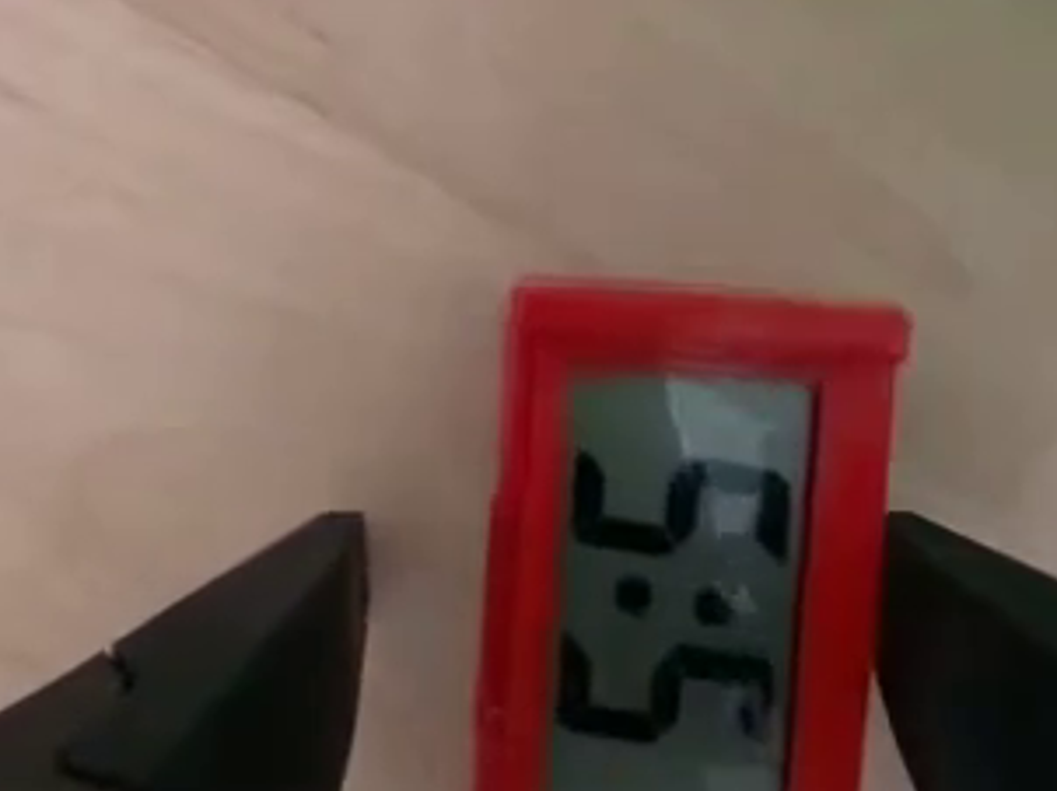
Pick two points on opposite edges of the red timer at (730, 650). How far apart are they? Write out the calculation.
Physical size: about 3.4 cm
Edges: (485, 628), (869, 663)
Size in pixels = sqrt((869 - 485)^2 + (663 - 628)^2) = 386 px
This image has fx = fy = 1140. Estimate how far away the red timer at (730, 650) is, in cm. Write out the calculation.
Depth = focal length * physical size / size in pixels = 1140 * 3.4 / 386 = 10.0 cm
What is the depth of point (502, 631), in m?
0.10
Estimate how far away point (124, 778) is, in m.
0.06
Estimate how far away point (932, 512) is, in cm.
11.5
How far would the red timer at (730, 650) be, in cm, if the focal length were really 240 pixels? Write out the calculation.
Depth = focal length * physical size / size in pixels = 240 * 3.4 / 386 = 2.1 cm
